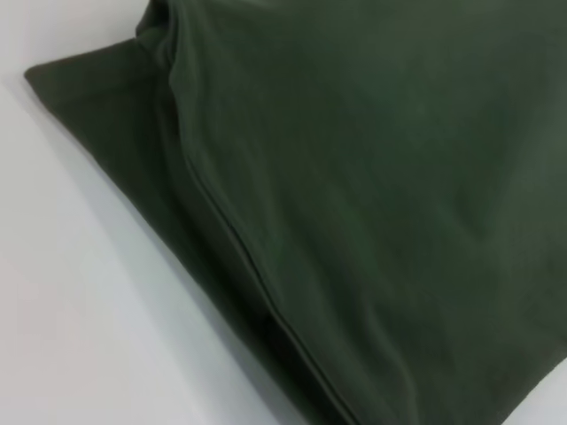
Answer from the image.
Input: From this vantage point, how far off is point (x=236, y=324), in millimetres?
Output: 210 millimetres
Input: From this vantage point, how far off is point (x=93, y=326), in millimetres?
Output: 194 millimetres
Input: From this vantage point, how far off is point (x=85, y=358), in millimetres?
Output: 189 millimetres
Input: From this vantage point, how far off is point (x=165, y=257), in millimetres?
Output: 212 millimetres
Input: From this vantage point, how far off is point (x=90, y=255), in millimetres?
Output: 204 millimetres
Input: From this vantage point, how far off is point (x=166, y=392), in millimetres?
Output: 192 millimetres
